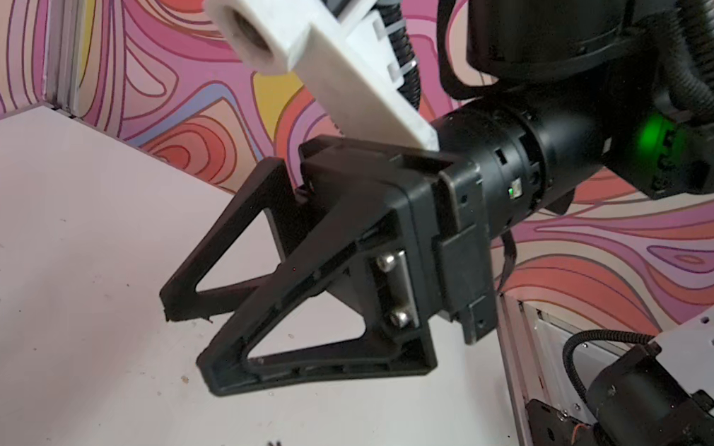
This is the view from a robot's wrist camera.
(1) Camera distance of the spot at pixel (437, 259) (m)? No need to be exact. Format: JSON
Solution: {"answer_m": 0.16}
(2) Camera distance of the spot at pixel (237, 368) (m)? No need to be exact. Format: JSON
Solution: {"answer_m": 0.15}
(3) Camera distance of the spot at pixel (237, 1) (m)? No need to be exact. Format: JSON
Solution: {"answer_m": 0.13}
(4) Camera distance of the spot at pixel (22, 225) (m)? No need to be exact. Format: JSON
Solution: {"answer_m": 0.43}
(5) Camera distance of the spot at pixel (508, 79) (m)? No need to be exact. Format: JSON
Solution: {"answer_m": 0.21}
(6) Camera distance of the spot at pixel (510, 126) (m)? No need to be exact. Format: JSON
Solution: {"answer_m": 0.21}
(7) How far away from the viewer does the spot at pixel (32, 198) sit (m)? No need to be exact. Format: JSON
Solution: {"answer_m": 0.47}
